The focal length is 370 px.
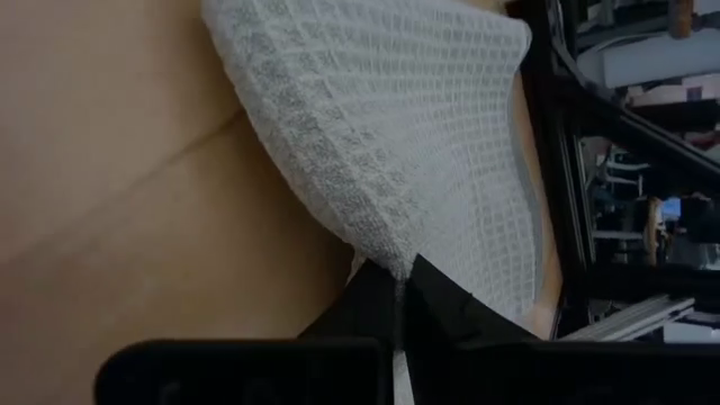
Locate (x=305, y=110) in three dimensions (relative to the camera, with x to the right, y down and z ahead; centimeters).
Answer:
(-1.4, -2.4, 9.1)

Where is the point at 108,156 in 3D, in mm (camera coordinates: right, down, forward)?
(-45, -9, 63)

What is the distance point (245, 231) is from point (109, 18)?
0.048 m

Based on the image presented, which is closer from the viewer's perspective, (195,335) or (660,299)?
(195,335)

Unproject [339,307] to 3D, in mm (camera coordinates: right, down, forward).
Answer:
(-4, 19, 69)

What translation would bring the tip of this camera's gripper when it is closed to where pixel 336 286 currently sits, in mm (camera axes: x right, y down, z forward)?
(-18, 6, 3)

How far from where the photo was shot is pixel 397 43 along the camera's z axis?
13.2 cm

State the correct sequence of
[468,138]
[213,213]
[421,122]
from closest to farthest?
[213,213]
[421,122]
[468,138]

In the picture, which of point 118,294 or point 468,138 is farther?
point 468,138

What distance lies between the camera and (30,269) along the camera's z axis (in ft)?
0.184

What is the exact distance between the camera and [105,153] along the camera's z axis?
6.3 centimetres

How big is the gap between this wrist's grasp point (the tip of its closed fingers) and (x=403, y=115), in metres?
0.060

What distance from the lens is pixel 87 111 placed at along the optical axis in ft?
0.200

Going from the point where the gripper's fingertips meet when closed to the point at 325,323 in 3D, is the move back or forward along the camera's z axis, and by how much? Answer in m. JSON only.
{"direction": "back", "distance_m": 0.046}

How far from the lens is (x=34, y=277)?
57 mm

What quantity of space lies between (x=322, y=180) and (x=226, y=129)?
0.083 ft

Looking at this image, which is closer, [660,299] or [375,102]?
[375,102]

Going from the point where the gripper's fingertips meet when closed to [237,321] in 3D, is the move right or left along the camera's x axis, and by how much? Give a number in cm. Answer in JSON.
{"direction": "left", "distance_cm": 3.9}

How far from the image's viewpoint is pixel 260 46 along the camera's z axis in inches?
3.32

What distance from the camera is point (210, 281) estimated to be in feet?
0.254

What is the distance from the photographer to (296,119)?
0.090 metres

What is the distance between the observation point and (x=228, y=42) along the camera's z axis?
8.0 centimetres

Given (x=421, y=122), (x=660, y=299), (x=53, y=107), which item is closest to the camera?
(x=53, y=107)

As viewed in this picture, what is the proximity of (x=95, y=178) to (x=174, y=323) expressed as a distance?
0.031 metres

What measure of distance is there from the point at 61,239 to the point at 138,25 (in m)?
0.040

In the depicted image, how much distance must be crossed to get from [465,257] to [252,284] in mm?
109
